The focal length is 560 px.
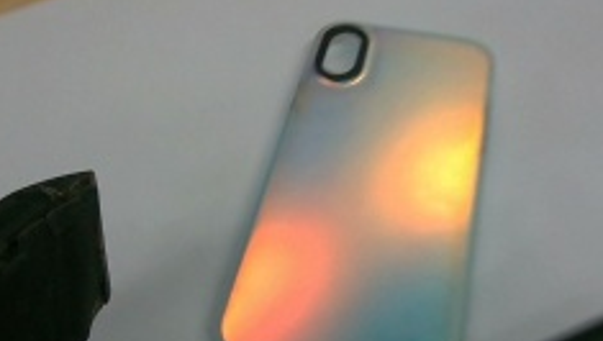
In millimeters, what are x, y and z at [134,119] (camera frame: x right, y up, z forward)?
(-64, 20, 217)

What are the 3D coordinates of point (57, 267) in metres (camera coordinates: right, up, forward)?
(-0.033, -0.013, 0.077)

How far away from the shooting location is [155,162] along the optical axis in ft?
0.676

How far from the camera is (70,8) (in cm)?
24.9

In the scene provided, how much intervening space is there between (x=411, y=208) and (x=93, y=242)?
13.0cm

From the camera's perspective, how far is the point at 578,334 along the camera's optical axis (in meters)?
0.166

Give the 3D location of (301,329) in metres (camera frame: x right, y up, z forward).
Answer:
(0.000, -0.050, 0.173)

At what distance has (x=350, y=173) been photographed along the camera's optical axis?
0.665ft

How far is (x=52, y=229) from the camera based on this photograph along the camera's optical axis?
7.6 cm

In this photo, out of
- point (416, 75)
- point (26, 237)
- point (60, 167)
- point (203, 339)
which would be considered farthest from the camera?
point (416, 75)

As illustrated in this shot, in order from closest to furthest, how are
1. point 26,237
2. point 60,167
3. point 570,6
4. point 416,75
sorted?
point 26,237 < point 60,167 < point 416,75 < point 570,6

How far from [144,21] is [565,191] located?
18.5cm

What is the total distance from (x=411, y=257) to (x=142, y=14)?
157 millimetres

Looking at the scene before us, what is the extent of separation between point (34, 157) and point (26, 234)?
151mm

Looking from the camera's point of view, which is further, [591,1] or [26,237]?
[591,1]

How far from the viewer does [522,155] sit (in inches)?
8.09

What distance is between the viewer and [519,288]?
0.178 m

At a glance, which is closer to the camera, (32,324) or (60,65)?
(32,324)

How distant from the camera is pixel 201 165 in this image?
0.674ft

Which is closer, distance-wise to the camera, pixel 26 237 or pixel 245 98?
pixel 26 237

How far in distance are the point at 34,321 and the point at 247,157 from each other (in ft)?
0.452

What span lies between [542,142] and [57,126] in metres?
0.185

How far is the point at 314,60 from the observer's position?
232mm
